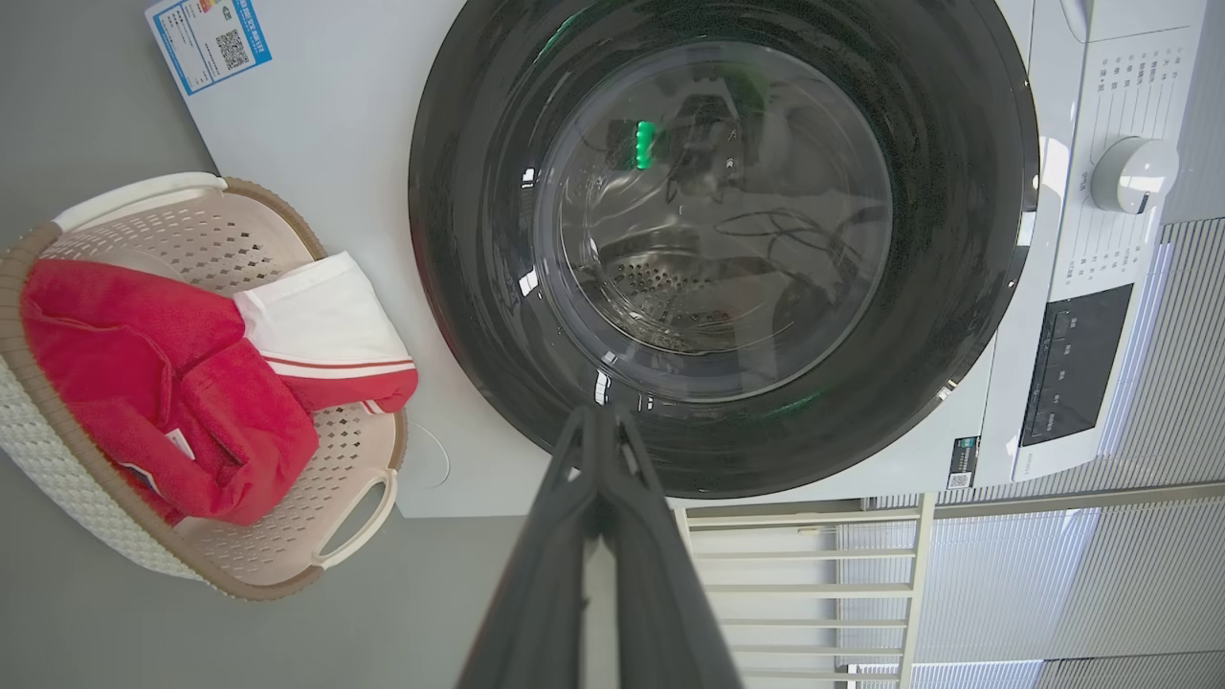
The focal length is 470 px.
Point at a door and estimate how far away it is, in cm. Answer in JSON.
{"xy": [458, 238], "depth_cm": 37.7}
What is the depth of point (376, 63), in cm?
35.8
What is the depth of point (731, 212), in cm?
38.3
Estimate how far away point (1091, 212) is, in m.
0.31
